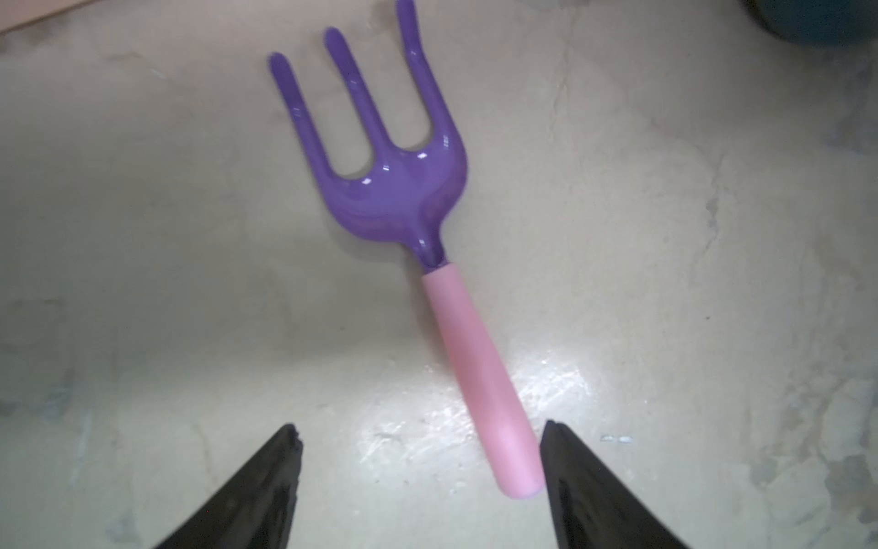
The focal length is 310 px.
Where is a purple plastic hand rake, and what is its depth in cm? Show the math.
Location: (394, 204)
Endpoints: (340, 32), (529, 495)
Apparent size = √((529 − 340)² + (495 − 32)²) = 500 px
Actual size ≈ 21.7 cm
Distance = focal length × actual size / apparent size = 310 × 21.7 / 500 = 13.5 cm
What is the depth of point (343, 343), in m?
0.150
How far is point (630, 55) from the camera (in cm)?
14.6
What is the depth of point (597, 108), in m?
0.147
